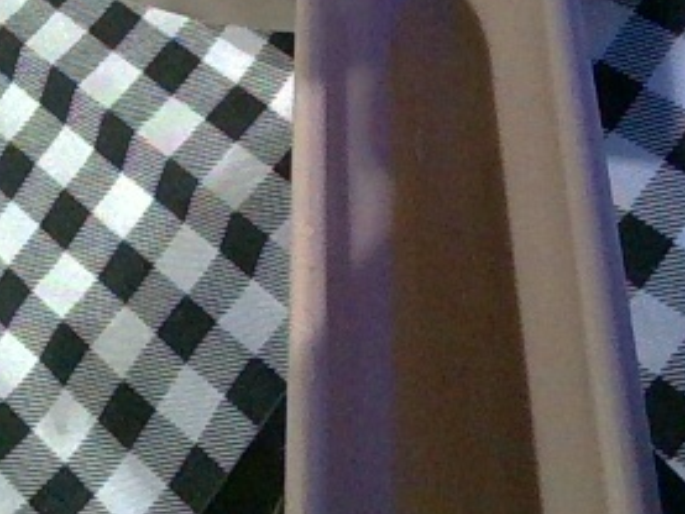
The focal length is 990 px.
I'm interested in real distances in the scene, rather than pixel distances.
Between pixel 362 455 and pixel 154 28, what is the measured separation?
0.144 metres

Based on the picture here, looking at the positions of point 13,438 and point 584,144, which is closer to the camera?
point 584,144

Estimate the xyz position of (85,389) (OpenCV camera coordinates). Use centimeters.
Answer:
(-5.1, 2.6, 19.8)

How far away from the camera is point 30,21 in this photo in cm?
22.5

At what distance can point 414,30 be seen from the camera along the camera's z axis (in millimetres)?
115

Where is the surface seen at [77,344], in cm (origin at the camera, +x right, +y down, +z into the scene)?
(-5.3, 1.8, 20.1)

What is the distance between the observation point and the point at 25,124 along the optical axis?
219 millimetres

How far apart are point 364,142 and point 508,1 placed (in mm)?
23

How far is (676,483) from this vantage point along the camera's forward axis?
96mm

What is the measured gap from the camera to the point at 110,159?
0.683 feet

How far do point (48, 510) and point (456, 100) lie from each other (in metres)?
0.126

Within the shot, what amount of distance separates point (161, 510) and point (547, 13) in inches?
4.96

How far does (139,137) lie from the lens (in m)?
0.206

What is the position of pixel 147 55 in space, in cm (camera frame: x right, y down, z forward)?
(-4.2, -4.3, 21.1)

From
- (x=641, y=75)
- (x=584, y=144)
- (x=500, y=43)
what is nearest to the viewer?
(x=584, y=144)

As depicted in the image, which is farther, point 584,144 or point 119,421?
point 119,421

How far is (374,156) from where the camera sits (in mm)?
108

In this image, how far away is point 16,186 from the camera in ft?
0.710

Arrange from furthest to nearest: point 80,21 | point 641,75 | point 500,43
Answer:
point 80,21, point 641,75, point 500,43

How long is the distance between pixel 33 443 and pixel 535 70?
138 mm

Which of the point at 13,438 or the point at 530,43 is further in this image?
the point at 13,438

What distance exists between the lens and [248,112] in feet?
0.650

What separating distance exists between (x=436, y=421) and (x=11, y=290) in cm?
13.8
